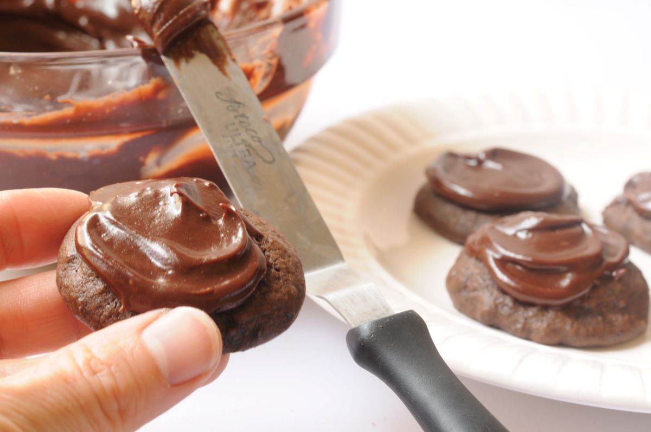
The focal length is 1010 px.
What's the difference between how far the surface at [31, 310] is and how far the chocolate cookie at pixel [228, 315] is from the camera? Give it in cm.
Answer:
about 4.2 cm
Tell me how far into the scene the chocolate frosting swirl at pixel [170, 245] sits, measured from the camera. Give it in cm.
Answer:
about 21.5 cm
distance from camera to the surface at [10, 147]? Give it in cm.
Answer:
about 29.1 cm
